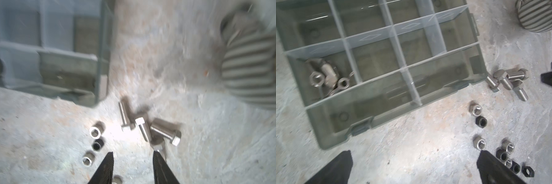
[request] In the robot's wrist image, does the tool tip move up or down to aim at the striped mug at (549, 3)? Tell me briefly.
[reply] Up, in the camera frame.
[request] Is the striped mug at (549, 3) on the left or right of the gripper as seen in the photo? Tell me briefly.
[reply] Should be right.
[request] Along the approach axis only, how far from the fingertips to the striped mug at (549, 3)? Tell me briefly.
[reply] I'd say 24.0 cm.
